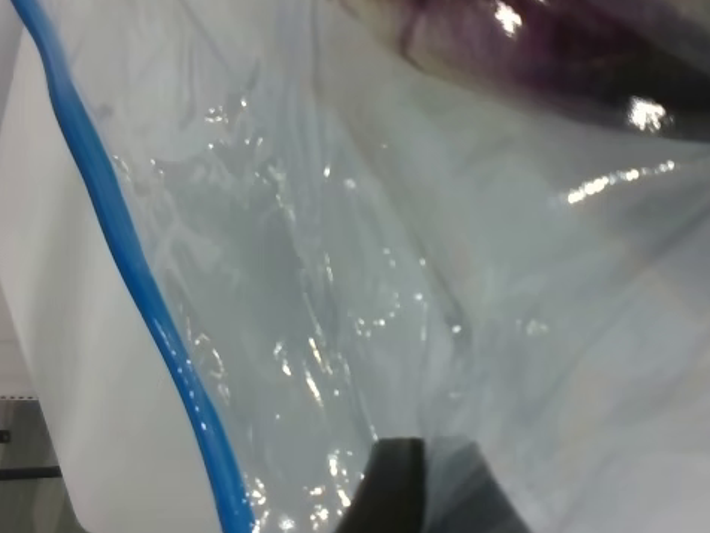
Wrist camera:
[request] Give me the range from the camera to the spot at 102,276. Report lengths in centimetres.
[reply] 46.4 centimetres
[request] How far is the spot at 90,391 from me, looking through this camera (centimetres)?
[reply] 46.0 centimetres
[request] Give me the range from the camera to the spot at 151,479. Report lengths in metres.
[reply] 0.389 metres
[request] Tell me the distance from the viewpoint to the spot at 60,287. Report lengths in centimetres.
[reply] 51.8 centimetres
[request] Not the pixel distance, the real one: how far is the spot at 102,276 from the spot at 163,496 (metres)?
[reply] 0.133 metres
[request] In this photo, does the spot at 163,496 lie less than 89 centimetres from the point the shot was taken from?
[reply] yes
